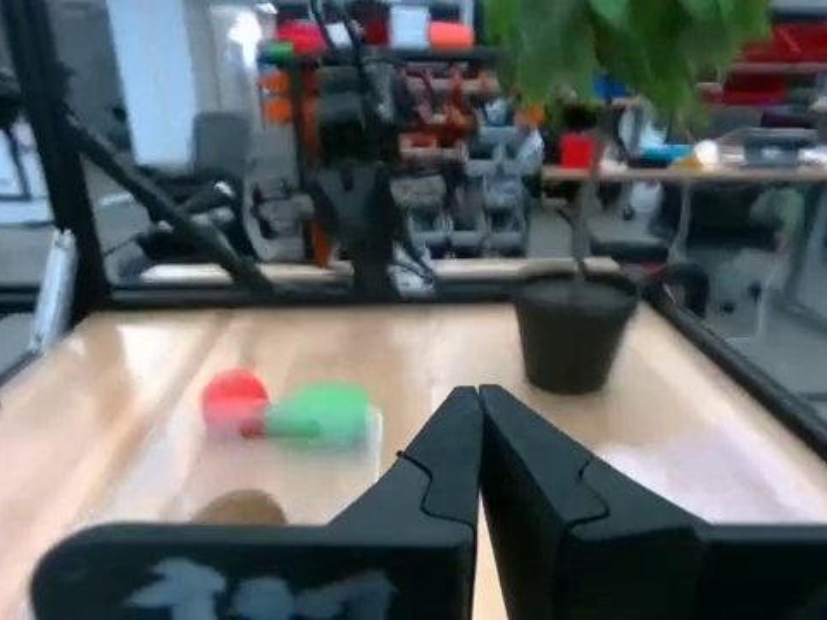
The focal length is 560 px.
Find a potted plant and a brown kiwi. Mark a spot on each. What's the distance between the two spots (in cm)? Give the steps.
Potted plant: at (662, 43), depth ≈ 34.9 cm
Brown kiwi: at (248, 507), depth ≈ 34.6 cm
Gap across the image ≈ 39.0 cm
Depth gap = 34.9 − 34.6 = 0.3 cm
Distance = √(gap across the image² + depth gap²) = √(39.0² + 0.3²) = 39.0 cm
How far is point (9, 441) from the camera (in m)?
0.454
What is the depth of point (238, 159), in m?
2.191
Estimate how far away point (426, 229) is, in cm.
226.2
